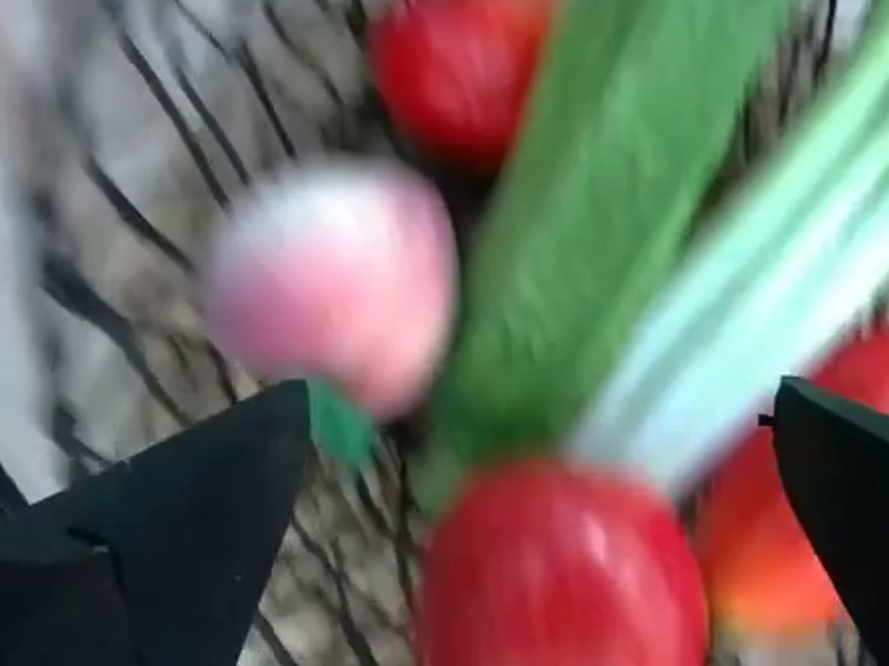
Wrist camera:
In the gripper's camera frame, the direction toward the red pepper @ (459, 42) is up.
The off-center distance of the red pepper @ (459, 42) from the gripper centerline is 22 mm left.
The camera sees the red pepper @ (459, 42) at a depth of 198 mm.
